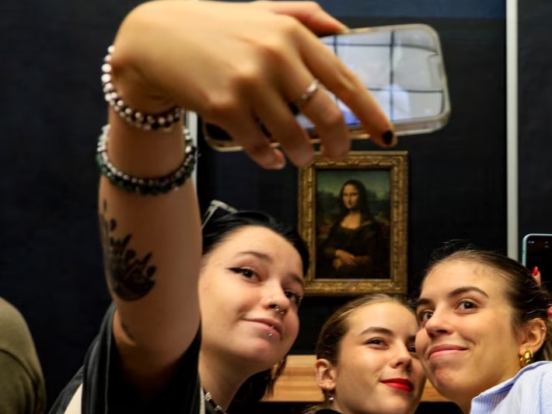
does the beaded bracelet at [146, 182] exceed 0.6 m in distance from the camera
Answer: Yep
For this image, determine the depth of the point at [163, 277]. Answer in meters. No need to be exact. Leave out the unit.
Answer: 0.91
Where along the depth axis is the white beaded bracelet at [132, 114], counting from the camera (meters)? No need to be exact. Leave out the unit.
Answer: 0.83
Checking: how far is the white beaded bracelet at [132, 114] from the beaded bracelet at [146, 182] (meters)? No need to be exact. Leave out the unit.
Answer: 0.06
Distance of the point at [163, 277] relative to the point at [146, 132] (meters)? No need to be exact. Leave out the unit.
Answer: 0.13
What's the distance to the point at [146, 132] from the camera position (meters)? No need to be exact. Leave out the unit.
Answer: 0.84
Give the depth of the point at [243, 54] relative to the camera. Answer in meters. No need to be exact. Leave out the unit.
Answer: 0.75
